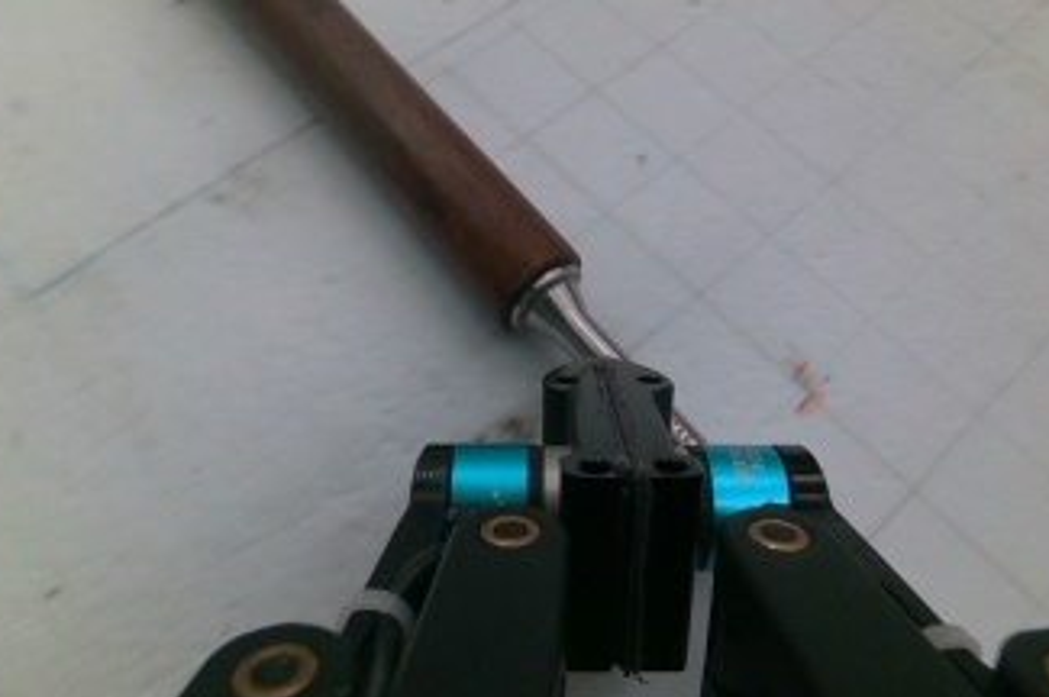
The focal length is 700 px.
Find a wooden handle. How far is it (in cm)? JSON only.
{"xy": [501, 240], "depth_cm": 10.6}
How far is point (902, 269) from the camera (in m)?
0.129
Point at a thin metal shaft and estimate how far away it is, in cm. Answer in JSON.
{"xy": [550, 311], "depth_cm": 10.8}
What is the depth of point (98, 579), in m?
0.104
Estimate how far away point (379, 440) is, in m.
0.113
